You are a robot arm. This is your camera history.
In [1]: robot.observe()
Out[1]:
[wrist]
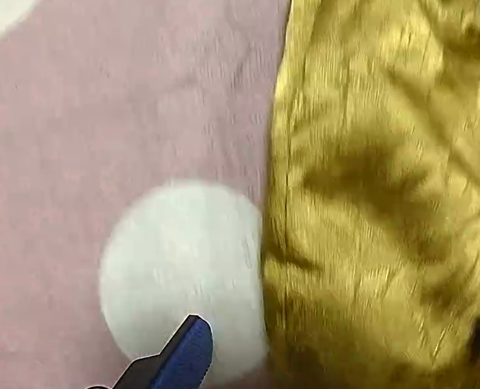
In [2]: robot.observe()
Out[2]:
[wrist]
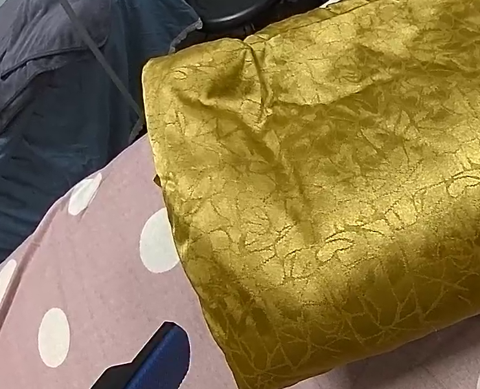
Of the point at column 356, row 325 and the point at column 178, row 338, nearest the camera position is the point at column 178, row 338.
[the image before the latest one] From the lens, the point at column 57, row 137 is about 12 centimeters away.
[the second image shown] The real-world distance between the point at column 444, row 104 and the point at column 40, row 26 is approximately 83 centimeters.
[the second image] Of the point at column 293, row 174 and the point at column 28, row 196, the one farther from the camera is the point at column 28, row 196.
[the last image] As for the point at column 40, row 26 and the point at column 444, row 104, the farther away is the point at column 40, row 26.
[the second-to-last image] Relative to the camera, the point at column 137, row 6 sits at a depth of 13 centimeters.
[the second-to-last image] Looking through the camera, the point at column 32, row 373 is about 10 centimeters away.
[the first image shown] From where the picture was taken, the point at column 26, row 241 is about 11 centimeters away.
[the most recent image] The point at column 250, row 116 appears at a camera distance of 24 centimeters.
